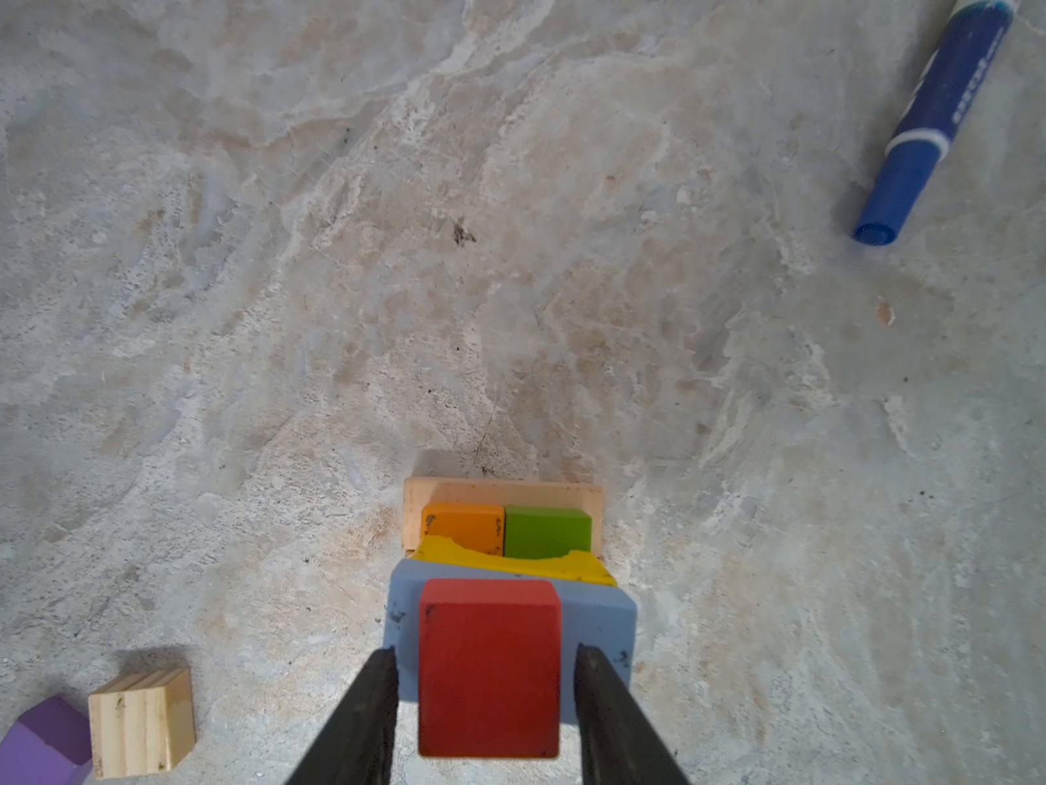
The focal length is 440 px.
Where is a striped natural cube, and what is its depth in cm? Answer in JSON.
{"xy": [143, 707], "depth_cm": 16.5}
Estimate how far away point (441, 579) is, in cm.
10.0
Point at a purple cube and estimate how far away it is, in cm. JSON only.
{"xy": [43, 753], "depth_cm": 16.4}
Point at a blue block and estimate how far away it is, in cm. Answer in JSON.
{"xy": [601, 611], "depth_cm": 10.6}
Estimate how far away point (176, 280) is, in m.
0.18
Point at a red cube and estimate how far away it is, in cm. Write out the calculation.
Location: (491, 625)
Edge pixels: (419, 667), (560, 669)
Apparent span = sqrt((560 - 419)^2 + (669 - 667)^2) = 141 px
Real span: about 2.9 cm
Depth = focal length * real span / apparent span = 440 * 2.9 / 141 = 9.0 cm
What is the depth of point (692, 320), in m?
0.18
